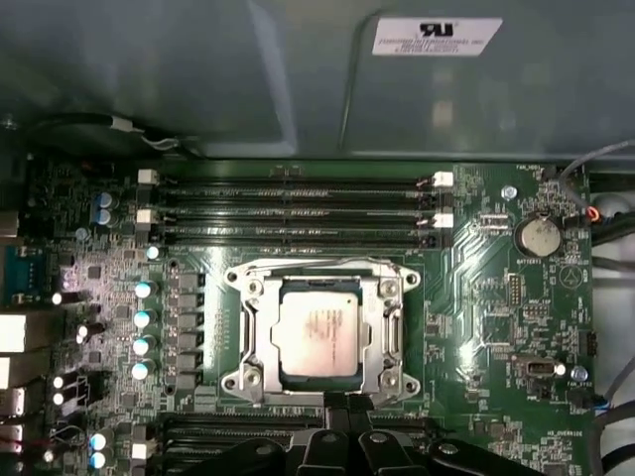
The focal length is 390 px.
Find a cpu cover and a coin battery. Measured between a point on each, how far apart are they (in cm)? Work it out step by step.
Cpu cover: at (382, 332), depth ~ 19.8 cm
Coin battery: at (538, 237), depth ~ 20.1 cm
Offset across the image ~ 9.4 cm
Depth offset = 20.1 - 19.8 = 0.3 cm
Straight-line distance = sqrt(offset across the image**2 + depth offset**2) = sqrt(9.4**2 + 0.3**2) = 9.4 cm
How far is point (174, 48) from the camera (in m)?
0.114
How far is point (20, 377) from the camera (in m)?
0.185
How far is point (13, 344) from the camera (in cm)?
17.8
